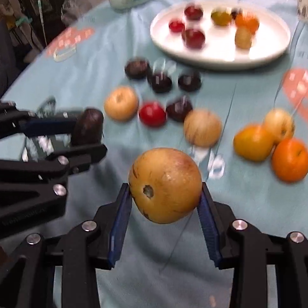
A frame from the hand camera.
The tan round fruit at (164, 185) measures 4.1 centimeters across.
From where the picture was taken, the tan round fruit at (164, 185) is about 9.8 centimeters away.
